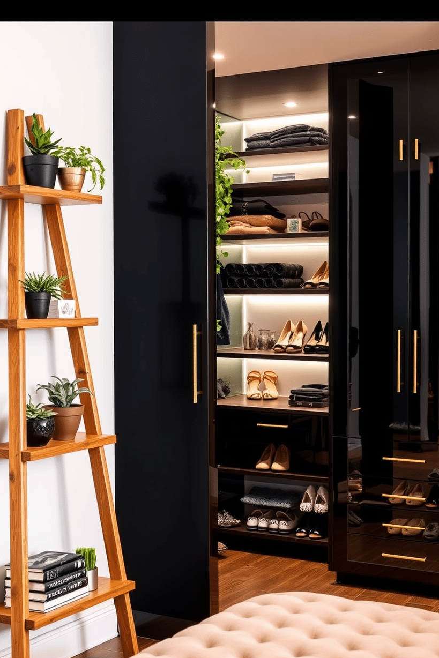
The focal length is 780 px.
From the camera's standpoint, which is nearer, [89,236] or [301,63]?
[89,236]

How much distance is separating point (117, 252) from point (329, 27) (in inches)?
54.2

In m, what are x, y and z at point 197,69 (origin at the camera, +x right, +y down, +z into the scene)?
(-0.09, -1.03, 3.13)

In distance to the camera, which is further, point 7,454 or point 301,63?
point 301,63

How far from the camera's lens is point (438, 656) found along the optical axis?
180cm

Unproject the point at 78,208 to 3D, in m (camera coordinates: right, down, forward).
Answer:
(-0.56, -0.48, 3.10)

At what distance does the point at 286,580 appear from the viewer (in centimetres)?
404

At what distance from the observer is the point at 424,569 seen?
3.78 m

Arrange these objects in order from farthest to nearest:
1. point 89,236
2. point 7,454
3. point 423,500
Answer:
1. point 423,500
2. point 89,236
3. point 7,454

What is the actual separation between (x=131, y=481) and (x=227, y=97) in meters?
2.40

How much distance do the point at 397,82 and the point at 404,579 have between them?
8.00 ft

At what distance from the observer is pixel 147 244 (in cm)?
323

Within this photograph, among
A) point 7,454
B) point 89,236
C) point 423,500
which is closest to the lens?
point 7,454

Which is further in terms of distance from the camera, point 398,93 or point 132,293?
point 398,93

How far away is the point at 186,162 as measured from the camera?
10.4 feet

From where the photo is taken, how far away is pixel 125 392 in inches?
130

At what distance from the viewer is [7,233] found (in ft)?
8.47

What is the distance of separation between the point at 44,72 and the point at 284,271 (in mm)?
2079

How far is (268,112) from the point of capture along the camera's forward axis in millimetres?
4847

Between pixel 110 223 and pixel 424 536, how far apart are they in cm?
213

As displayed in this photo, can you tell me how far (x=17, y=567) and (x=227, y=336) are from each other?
2301 mm

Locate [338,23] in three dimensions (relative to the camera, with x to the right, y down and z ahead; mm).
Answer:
(512, -1315, 3411)

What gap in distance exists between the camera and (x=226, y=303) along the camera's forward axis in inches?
183
